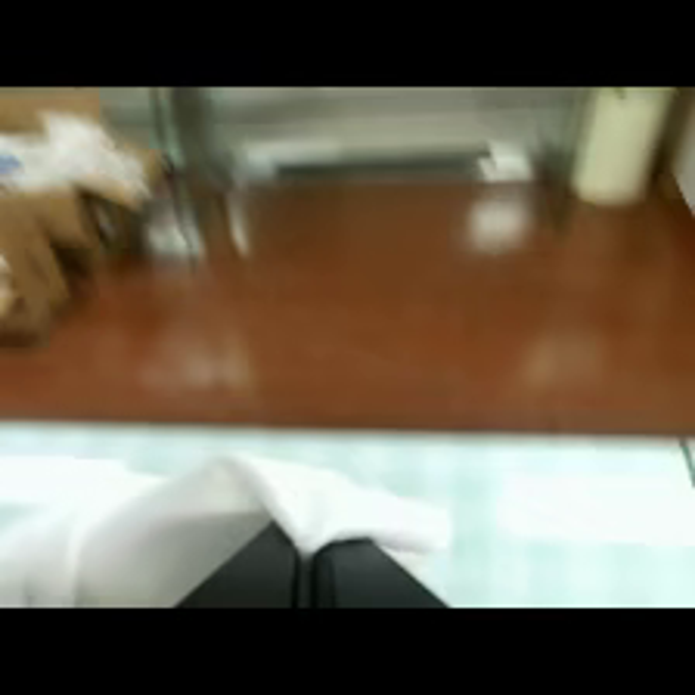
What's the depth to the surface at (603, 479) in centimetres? 80.3 cm
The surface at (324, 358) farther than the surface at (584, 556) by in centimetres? 28.9 cm
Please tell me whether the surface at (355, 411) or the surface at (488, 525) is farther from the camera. The surface at (355, 411)
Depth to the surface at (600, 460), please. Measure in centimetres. 82.3 cm
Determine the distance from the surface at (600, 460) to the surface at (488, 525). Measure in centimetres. 16.6 cm
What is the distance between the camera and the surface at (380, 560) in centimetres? 15.6 cm
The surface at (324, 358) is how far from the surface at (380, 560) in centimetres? 86.7 cm
